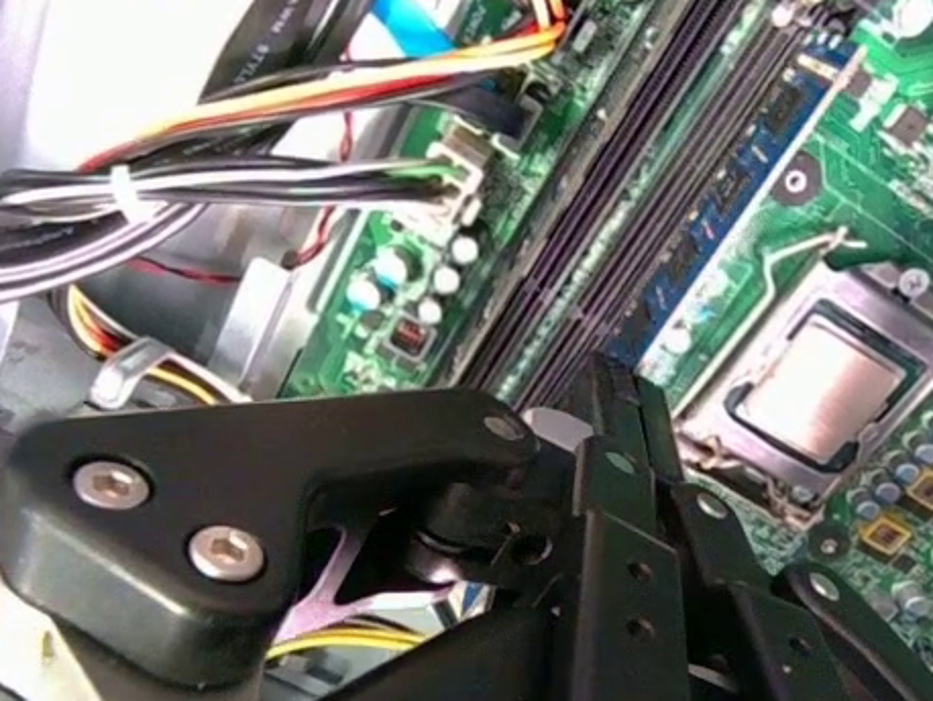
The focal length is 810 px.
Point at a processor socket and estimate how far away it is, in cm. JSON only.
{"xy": [834, 363], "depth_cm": 20.0}
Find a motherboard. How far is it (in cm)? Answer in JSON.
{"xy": [897, 253], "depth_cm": 19.1}
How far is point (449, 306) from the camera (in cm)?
19.5
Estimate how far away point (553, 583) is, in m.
0.098
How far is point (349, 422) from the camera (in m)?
0.101
